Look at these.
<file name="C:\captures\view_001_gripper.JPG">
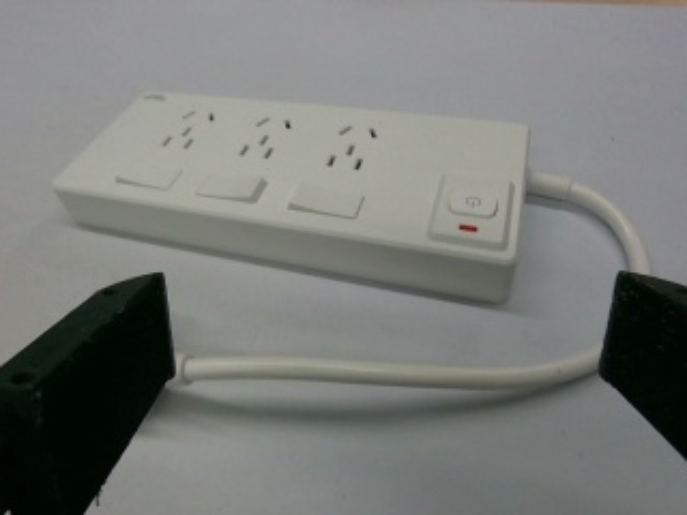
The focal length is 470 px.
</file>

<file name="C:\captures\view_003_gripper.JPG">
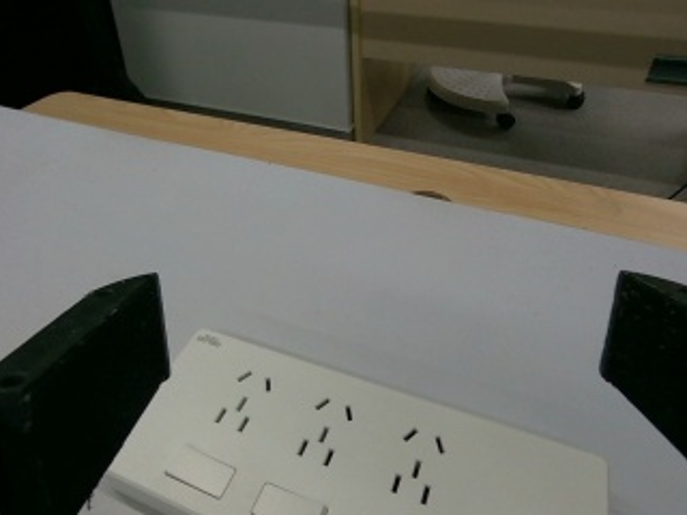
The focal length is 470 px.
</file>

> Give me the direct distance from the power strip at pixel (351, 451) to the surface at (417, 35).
129.8 centimetres.
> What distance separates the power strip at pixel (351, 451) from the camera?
20.7 centimetres.
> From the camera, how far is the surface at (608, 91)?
190.2 centimetres.
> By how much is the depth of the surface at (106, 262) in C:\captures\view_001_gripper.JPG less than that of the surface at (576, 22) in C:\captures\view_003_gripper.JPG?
90.7 centimetres.
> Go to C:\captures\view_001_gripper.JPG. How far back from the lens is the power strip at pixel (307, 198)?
19.2 centimetres.
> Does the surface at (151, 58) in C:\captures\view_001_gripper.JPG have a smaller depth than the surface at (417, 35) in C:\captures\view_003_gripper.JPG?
Yes.
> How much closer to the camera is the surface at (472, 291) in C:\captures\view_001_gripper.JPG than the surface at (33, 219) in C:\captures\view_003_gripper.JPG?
20.6 centimetres.
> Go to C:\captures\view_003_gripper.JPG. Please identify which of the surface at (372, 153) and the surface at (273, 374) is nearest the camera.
The surface at (273, 374).
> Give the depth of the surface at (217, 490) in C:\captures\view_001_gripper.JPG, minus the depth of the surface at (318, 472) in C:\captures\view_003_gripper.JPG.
-5.4 centimetres.
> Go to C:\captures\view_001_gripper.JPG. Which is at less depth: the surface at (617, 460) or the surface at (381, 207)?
The surface at (617, 460).
